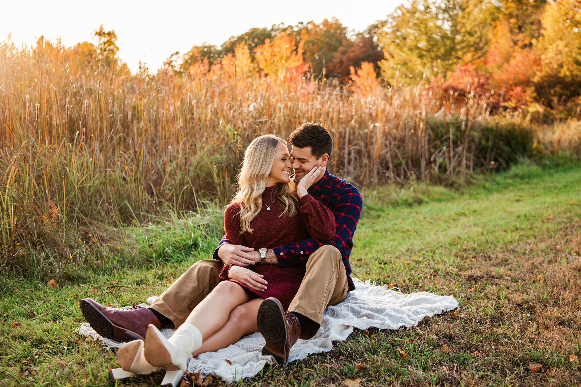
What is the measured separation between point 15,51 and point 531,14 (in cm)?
3102

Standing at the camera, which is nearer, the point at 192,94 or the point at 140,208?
the point at 140,208

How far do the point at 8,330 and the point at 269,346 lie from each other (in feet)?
5.45

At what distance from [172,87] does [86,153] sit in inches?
66.6

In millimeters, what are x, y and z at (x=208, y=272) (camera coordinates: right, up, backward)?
(-502, -487, -2443)

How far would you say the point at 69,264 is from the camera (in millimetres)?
3402

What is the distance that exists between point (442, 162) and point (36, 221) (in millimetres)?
6838

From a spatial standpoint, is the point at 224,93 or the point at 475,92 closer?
the point at 224,93

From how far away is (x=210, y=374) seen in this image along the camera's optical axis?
1.88m

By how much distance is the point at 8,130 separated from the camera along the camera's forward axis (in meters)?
3.84

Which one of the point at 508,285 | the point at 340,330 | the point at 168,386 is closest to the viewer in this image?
the point at 168,386

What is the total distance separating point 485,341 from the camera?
224 cm

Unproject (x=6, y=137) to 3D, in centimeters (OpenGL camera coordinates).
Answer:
(-277, 55, -388)

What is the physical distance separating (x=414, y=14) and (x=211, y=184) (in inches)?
763

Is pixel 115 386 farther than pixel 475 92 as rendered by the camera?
No

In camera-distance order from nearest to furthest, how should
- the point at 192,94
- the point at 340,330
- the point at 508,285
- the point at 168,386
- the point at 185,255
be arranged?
1. the point at 168,386
2. the point at 340,330
3. the point at 508,285
4. the point at 185,255
5. the point at 192,94

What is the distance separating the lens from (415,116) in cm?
747

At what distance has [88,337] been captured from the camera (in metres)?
2.27

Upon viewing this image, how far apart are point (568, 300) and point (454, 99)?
8685 millimetres

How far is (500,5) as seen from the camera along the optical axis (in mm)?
27250

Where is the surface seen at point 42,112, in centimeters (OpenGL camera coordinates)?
(-253, 82, -405)

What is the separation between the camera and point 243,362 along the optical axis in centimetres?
199

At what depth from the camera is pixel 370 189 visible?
22.1ft
